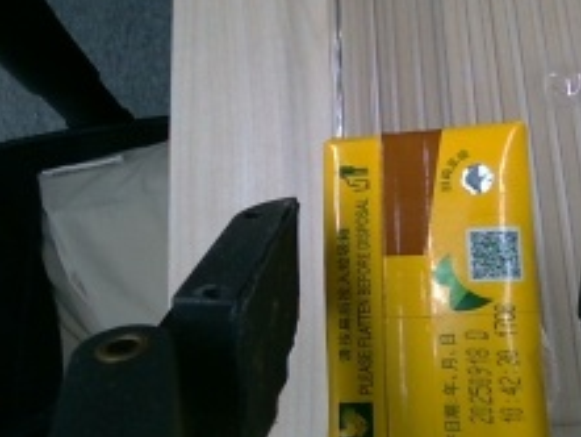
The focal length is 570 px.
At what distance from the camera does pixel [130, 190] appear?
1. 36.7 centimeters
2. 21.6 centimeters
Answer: 1
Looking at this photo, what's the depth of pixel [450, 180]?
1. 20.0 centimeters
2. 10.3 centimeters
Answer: 2
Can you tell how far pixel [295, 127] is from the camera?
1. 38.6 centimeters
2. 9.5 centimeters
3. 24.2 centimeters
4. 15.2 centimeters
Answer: 3
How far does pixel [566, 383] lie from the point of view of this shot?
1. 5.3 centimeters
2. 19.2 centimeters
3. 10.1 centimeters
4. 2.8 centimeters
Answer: 2
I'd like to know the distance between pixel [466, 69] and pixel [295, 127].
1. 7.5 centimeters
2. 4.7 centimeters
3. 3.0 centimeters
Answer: 1
